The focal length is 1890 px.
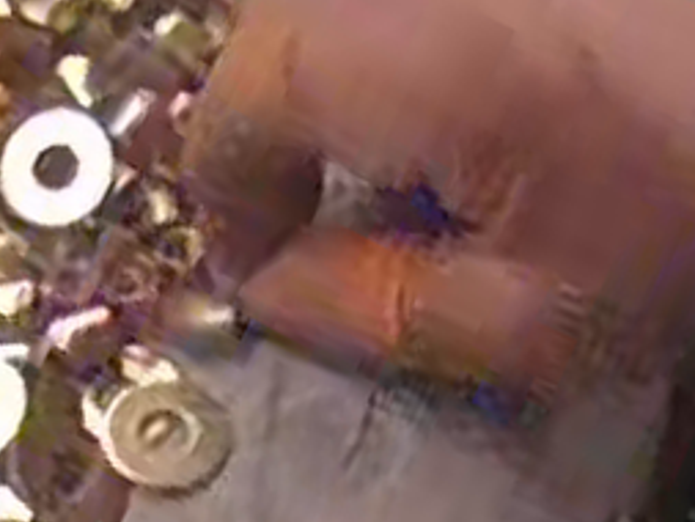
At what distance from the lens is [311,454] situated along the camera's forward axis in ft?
1.02

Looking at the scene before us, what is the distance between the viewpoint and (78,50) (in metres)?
0.35

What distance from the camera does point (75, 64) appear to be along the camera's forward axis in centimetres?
34.7

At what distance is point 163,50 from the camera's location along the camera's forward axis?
0.35 metres

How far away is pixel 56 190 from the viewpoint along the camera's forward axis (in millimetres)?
329

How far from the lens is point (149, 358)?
0.32m

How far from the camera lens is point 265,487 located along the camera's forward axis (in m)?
0.31

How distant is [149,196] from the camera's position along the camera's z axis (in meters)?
0.33

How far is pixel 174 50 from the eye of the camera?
1.150ft
